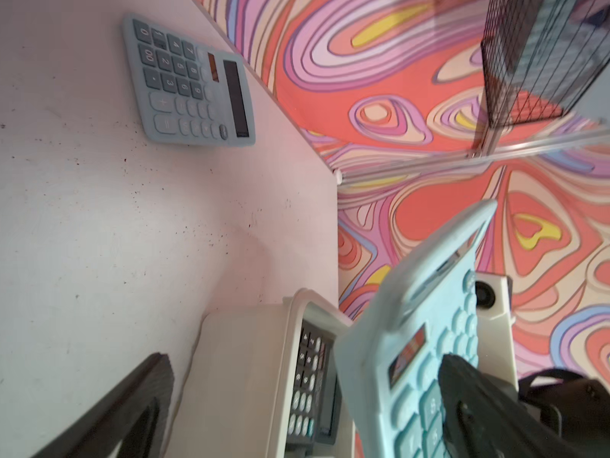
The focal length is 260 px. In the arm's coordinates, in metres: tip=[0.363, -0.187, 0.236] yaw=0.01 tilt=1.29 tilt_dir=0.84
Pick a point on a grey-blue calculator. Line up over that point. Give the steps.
Grey-blue calculator: pixel (188, 83)
Spot straight below the gripper: (319, 370)
Offset right in the picture: about 0.062 m (measured in the arm's xy plane; from this camera angle, the point appears left of the landing spot)
Offset up in the picture: about 0.263 m
Picture right, in the arm's axes = (cos(yaw), sin(yaw)) = (cos(0.01), sin(0.01)) = (1.000, 0.010)
Picture up, in the arm's axes = (-sin(yaw), cos(yaw)) = (-0.010, 1.000)
Move = offset right * picture right + offset up * picture up = 0.062 * (1.000, 0.010) + 0.263 * (-0.010, 1.000) = (0.059, 0.264) m
Target = tip + move = (0.363, -0.187) + (0.059, 0.264) = (0.422, 0.077) m
Distance to move = sqrt(0.059^2 + 0.264^2) = 0.271 m
Lined up to begin with (within 0.02 m)? 0.271 >= 0.02, so no
